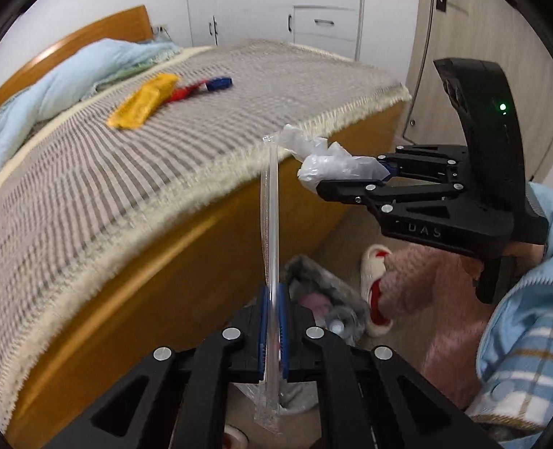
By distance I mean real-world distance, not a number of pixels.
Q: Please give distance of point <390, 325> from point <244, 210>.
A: Approximately 52.3 cm.
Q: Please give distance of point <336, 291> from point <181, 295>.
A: Approximately 29.3 cm.
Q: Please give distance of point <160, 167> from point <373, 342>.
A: Approximately 60.3 cm.
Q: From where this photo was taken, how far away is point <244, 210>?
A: Approximately 23.0 cm.
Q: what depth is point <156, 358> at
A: Approximately 5.8 cm.
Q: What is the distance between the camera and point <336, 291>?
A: Approximately 40.3 cm.
